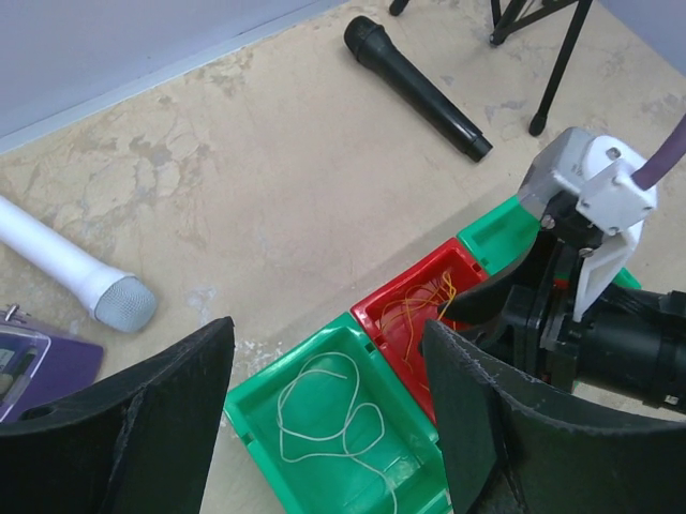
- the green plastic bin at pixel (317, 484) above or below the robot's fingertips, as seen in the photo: below
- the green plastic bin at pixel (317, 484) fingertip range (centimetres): 26.9
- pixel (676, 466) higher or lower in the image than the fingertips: lower
